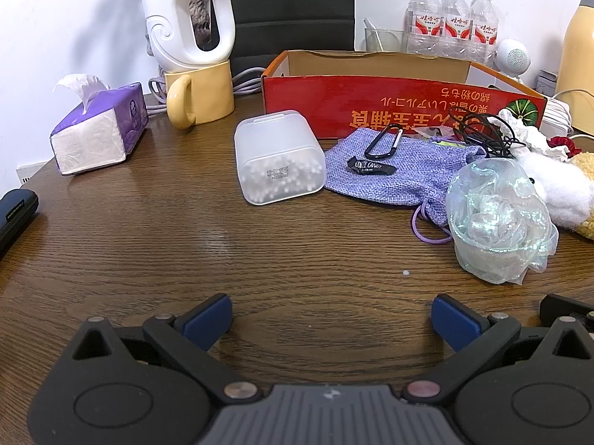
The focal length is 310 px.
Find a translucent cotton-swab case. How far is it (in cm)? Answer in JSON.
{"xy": [279, 162], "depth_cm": 21.5}
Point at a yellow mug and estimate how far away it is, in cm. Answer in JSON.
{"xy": [201, 97], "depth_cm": 35.9}
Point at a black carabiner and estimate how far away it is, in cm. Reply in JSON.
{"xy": [385, 141], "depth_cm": 28.8}
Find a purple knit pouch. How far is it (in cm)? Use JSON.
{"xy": [385, 188], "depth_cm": 23.1}
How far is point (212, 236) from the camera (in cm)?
20.3
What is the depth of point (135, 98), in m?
0.329
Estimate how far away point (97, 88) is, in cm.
28.7
